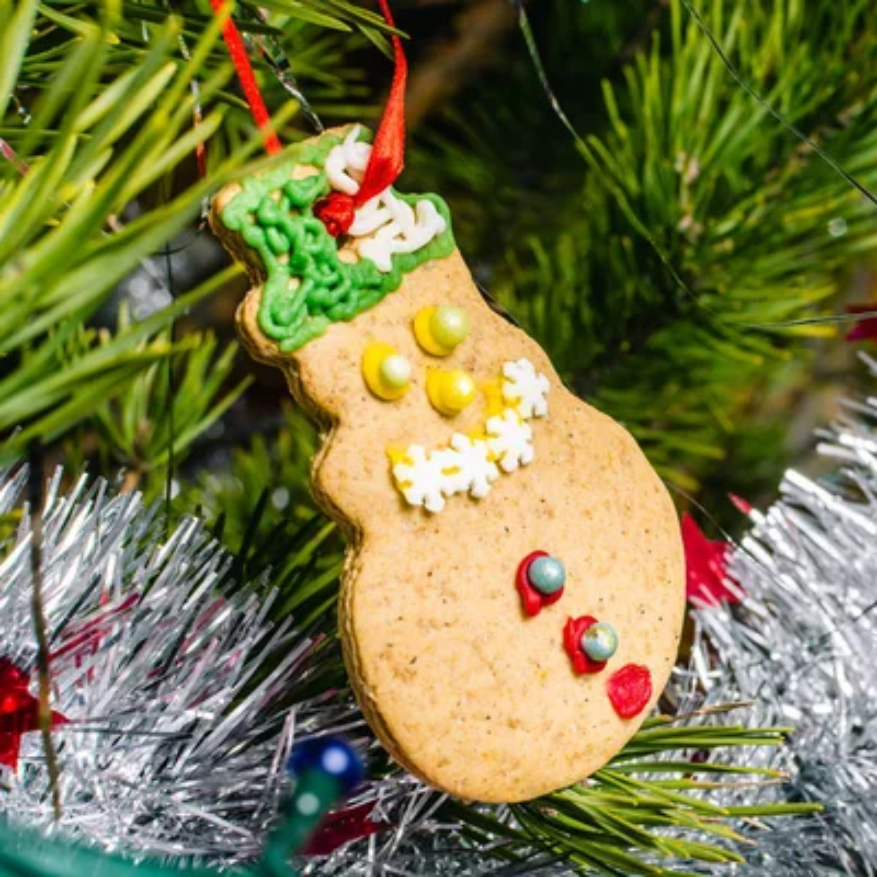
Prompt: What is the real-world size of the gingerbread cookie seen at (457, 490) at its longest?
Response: About 0.09 m

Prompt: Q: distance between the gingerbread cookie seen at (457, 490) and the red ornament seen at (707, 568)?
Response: About 0.10 m

